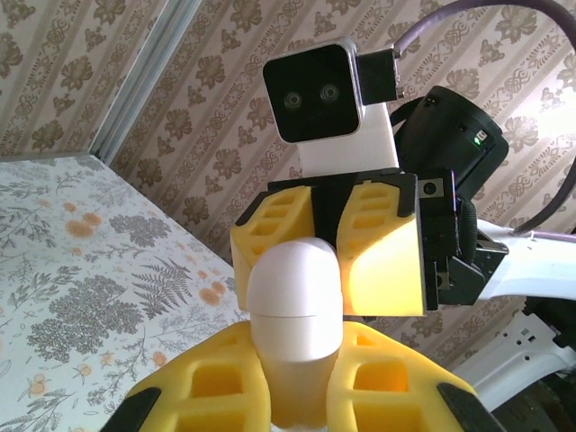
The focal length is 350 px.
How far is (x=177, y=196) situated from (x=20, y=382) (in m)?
0.522

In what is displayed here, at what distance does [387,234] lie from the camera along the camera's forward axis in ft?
0.349

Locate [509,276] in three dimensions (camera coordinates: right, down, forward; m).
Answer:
(0.190, 0.052, 0.301)

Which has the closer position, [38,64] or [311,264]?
[311,264]

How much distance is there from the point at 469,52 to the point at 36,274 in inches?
30.69

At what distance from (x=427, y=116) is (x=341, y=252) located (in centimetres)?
16.2

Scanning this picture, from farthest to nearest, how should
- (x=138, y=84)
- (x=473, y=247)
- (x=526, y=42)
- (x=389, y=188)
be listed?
1. (x=138, y=84)
2. (x=526, y=42)
3. (x=473, y=247)
4. (x=389, y=188)

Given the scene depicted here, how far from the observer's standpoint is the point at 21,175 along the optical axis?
56.7 cm

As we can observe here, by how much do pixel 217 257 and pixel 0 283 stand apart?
1.269 ft

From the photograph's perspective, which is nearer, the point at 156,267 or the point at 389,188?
the point at 389,188

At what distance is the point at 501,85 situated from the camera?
642 mm

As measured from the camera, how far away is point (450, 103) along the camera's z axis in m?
0.219

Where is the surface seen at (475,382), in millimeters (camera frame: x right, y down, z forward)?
(231, 208, 434)

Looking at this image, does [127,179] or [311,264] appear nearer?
[311,264]

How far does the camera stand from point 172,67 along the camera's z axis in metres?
0.752

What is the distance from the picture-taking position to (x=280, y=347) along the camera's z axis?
2.83 inches

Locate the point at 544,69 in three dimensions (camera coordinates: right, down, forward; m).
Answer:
(0.455, -0.263, 0.622)

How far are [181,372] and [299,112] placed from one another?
5.27 inches

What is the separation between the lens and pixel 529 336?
40.9 centimetres

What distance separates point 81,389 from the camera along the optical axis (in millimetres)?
368

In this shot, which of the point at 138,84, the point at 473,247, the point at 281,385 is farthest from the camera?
the point at 138,84

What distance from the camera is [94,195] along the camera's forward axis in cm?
64.5
